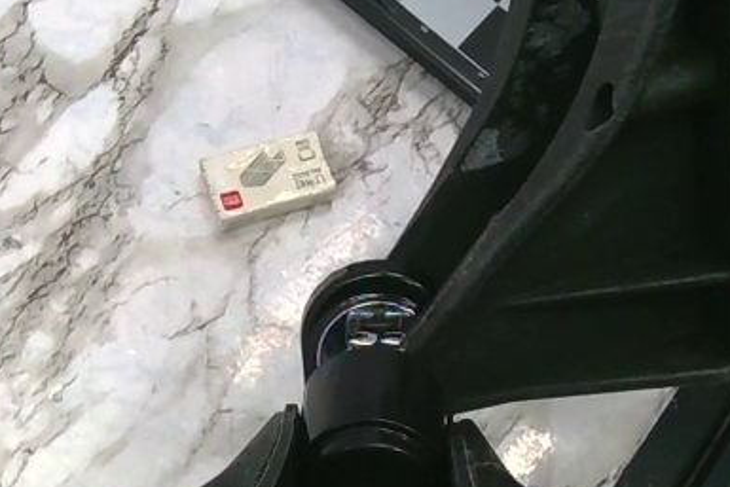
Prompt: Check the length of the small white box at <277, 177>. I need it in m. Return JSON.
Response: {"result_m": 0.053}

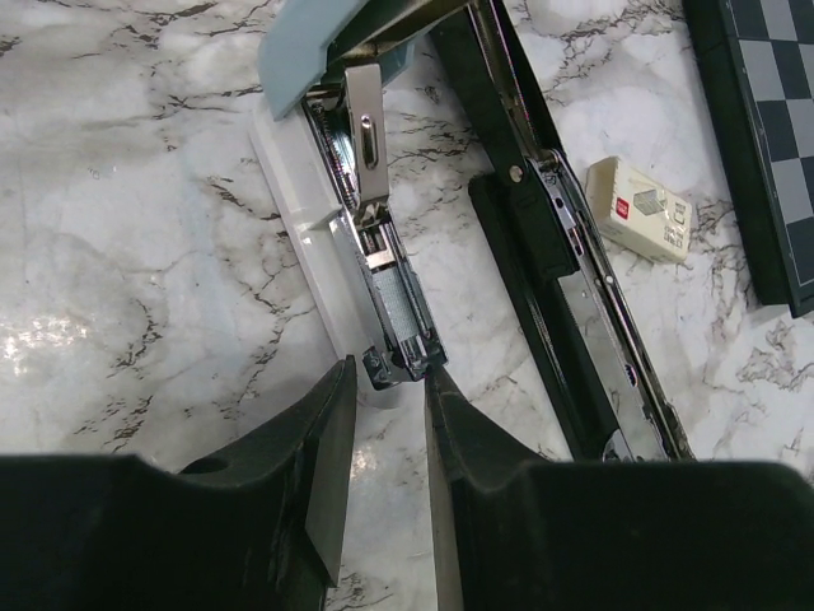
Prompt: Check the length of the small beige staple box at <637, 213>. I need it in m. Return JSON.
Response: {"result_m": 0.057}

